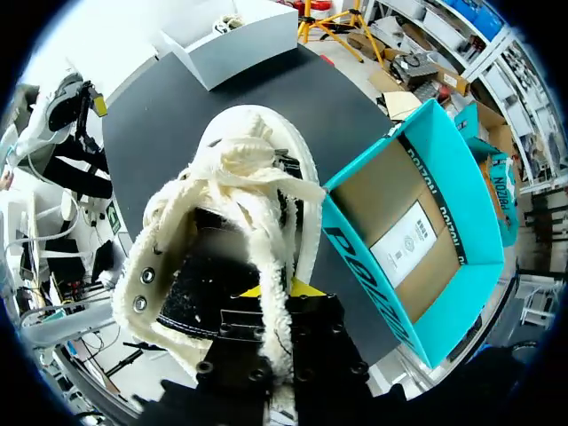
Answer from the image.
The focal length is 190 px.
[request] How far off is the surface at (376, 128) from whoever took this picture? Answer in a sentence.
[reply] The photo places the surface at (376, 128) at a depth of 35.9 cm.
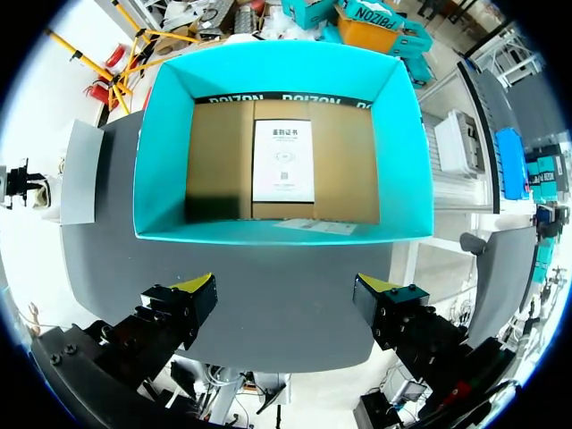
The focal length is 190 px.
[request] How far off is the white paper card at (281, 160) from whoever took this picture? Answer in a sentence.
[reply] The photo places the white paper card at (281, 160) at a depth of 34.4 cm.
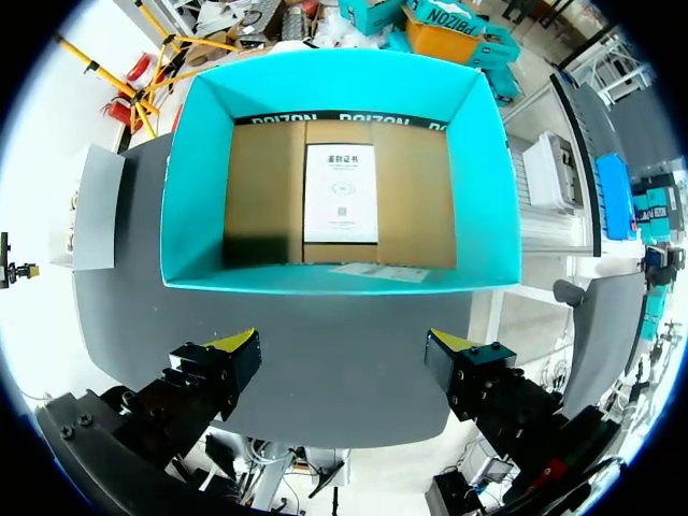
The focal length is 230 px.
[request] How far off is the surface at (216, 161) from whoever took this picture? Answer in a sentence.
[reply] The photo places the surface at (216, 161) at a depth of 29.6 cm.
